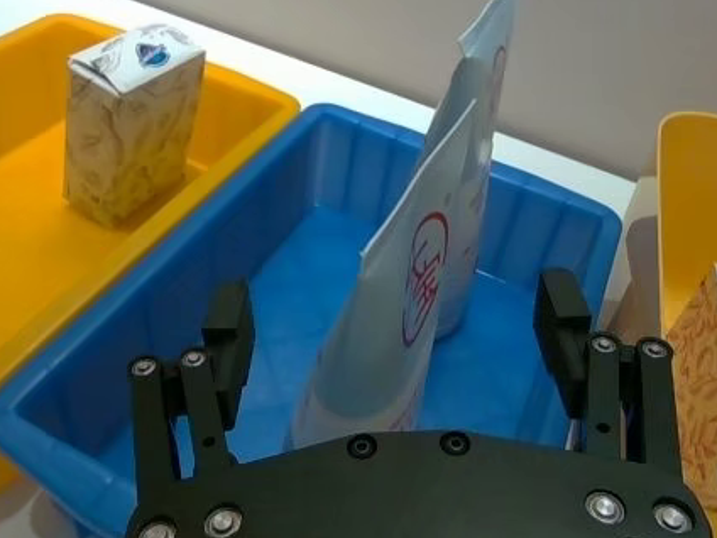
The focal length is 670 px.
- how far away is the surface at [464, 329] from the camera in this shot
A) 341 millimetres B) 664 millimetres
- A
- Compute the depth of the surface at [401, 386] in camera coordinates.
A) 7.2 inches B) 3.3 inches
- A
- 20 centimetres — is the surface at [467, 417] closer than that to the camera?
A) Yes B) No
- B
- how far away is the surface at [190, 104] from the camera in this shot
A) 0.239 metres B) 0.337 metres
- B
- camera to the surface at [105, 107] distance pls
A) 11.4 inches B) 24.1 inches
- A
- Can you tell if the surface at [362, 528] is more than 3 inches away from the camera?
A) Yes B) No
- A
